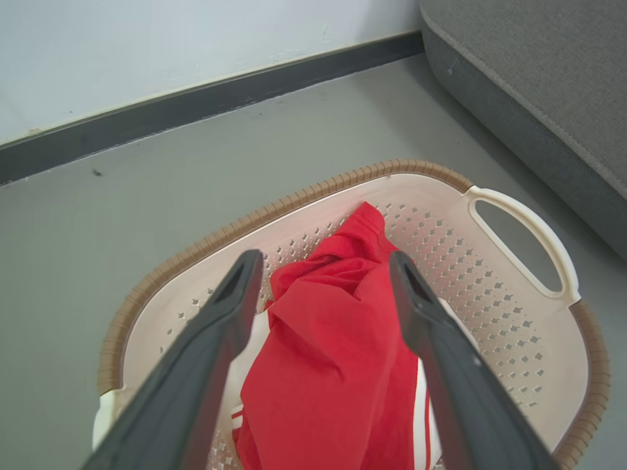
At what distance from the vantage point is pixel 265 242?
24.7 centimetres

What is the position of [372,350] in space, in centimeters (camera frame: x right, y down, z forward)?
(3.9, 7.6, 20.1)

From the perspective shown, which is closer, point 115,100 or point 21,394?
point 21,394

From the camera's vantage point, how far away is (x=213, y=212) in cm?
39.0

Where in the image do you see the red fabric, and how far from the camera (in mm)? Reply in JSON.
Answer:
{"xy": [327, 353], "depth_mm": 201}

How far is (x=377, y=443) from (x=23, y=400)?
1.056 feet

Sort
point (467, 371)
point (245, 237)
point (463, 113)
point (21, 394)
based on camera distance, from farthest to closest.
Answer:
point (463, 113), point (21, 394), point (245, 237), point (467, 371)

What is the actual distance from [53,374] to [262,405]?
23.4 cm

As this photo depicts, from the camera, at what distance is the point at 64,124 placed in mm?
370

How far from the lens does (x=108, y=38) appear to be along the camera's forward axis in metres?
0.331

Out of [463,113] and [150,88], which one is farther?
[463,113]

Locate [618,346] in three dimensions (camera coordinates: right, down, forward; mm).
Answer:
(385, 140, 365)

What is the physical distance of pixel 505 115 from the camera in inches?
16.33

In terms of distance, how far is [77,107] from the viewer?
0.365m

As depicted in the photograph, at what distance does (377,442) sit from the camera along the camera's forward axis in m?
0.204

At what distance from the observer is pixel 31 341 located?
0.990ft

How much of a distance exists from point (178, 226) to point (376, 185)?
0.786ft

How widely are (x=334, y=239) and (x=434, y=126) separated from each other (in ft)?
1.091
